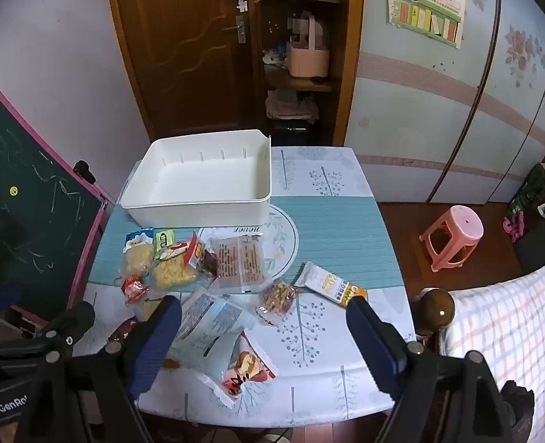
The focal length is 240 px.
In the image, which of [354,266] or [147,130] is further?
[147,130]

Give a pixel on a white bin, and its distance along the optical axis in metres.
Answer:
(170, 214), 0.437 metres

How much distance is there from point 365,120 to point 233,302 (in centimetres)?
96.4

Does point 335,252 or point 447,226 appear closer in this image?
point 335,252

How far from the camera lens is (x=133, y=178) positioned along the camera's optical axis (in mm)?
464

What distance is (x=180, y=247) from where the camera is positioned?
387 millimetres

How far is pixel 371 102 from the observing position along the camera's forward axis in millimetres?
883

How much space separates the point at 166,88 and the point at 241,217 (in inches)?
56.09

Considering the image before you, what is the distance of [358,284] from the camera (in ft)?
1.31

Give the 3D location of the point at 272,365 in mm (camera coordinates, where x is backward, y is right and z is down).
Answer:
(-319, 2, 221)

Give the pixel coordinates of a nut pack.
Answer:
(277, 298)

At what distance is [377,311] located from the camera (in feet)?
1.20

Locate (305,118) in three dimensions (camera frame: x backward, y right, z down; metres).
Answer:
(-1.202, 0.182, -0.560)

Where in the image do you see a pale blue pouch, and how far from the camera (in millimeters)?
[209,327], 316 millimeters

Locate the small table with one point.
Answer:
[325,222]

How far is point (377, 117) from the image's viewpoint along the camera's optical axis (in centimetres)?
94.3

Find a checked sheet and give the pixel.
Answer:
(516, 335)

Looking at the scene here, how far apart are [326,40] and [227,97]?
847 millimetres

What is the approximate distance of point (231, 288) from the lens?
0.39 meters

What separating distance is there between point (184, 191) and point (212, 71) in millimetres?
1176

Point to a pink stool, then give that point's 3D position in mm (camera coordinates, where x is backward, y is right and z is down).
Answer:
(453, 238), at (-948, 924, 70)

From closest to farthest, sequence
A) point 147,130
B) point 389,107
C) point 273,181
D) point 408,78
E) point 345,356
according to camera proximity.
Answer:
point 345,356 < point 273,181 < point 408,78 < point 389,107 < point 147,130

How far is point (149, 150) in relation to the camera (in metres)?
0.53
